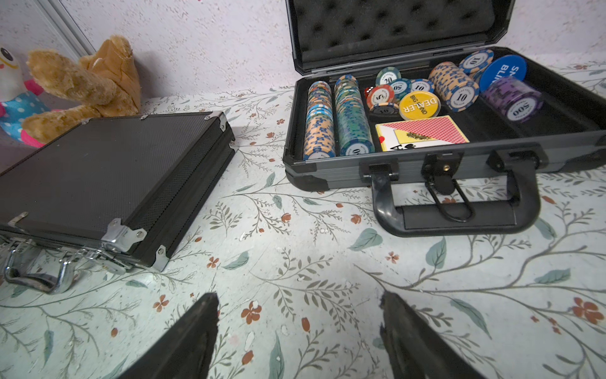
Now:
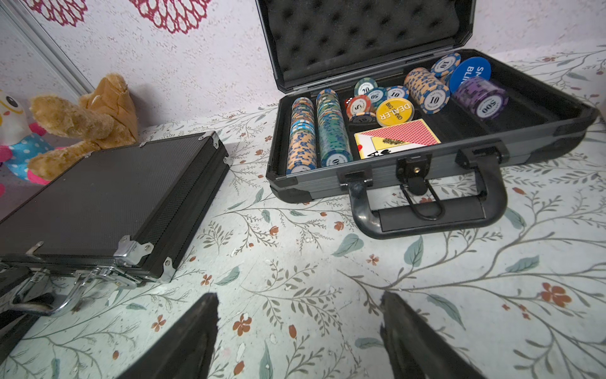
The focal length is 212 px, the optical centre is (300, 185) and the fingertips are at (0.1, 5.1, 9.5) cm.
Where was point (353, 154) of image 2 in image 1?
[375, 146]
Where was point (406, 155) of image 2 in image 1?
[437, 151]
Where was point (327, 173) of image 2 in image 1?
[349, 163]
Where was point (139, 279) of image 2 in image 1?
[129, 265]
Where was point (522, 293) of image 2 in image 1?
[552, 306]
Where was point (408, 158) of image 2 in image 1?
[439, 154]
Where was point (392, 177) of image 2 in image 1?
[418, 174]
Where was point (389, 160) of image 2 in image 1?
[416, 154]
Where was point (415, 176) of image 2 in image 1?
[443, 174]
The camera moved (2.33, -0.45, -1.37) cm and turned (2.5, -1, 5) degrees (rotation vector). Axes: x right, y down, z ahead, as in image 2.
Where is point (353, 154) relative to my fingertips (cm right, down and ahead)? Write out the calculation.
Match in image 1: (375, 146)
Lens distortion: small
Corrected for the turn = (375, 146) rotated by (-2.5, 1, -5) degrees = (375, 149)
Disparity in x = 375 - 353 = 22 px
Pixels from centre = 375 - 300 = 75 px
Depth = (focal length × move right - pixels from centre × move ahead) / disparity = (212 × 2.33 - 75 × (-1.37)) / 22 = (493.96 - (-102.75)) / 22 = 596.71 / 22 = 27.1 cm
Right of the camera ≈ 6.8 cm
Down from the camera ≈ -3.7 cm
From the fingertips = (right, down, depth) - fingertips = (6.8, -3.7, 27.1) - (0.1, 5.1, 9.5) = (6.7, -8.8, 17.6) cm
Between the fingers? no
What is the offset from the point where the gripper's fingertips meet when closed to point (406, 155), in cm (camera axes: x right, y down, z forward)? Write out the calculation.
Match in image 1: (437, 151)
Lens distortion: small
Corrected for the turn = (437, 151) rotated by (-2.5, 1, -5) degrees = (438, 148)
Disparity in x = 438 - 406 = 32 px
Pixels from centre = 438 - 300 = 138 px
Depth = (focal length × move right - pixels from centre × move ahead) / disparity = (212 × 2.33 - 138 × (-1.37)) / 32 = (493.96 - (-189.06)) / 32 = 683.02 / 32 = 21.3 cm
Right of the camera = (x - centre x) × depth / focal length = (406 - 300) × 21.3 / 212 = 10.7 cm
Down from the camera = (y - centre y) × depth / focal length = (155 - 185) × 21.3 / 212 = -3.0 cm
From the fingertips = (right, down, depth) - fingertips = (10.7, -3.0, 21.3) - (0.1, 5.1, 9.5) = (10.6, -8.1, 11.8) cm
Between the fingers? no
